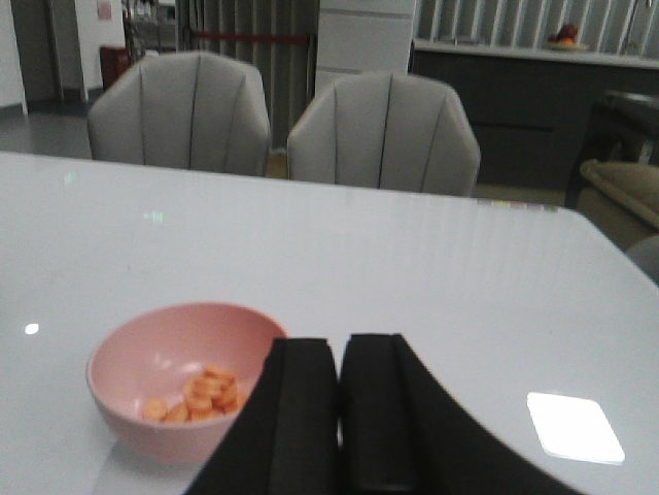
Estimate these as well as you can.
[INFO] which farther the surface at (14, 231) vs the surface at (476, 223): the surface at (476, 223)
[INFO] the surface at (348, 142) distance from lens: 131.5 cm
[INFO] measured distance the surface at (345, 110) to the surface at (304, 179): 21.0 cm
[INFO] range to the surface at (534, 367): 46.4 cm
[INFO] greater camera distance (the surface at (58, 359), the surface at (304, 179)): the surface at (304, 179)
